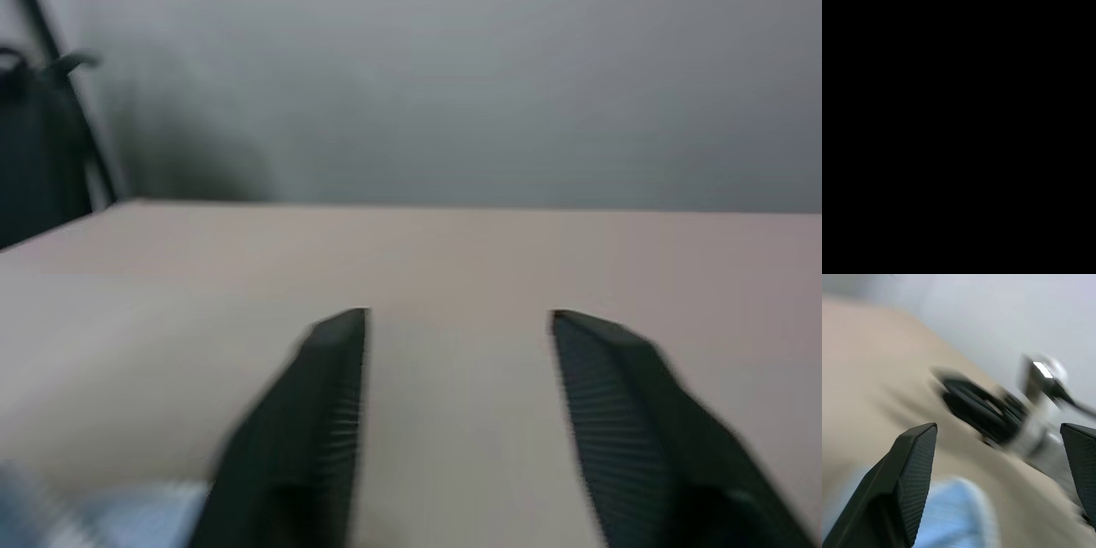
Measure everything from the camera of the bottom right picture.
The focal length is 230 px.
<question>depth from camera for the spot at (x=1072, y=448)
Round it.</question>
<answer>0.09 m.</answer>
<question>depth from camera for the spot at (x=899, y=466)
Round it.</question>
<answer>0.07 m.</answer>
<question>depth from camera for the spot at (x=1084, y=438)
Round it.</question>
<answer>0.08 m.</answer>
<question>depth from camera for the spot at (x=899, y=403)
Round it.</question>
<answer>0.36 m.</answer>
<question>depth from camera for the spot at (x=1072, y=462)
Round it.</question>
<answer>0.09 m.</answer>
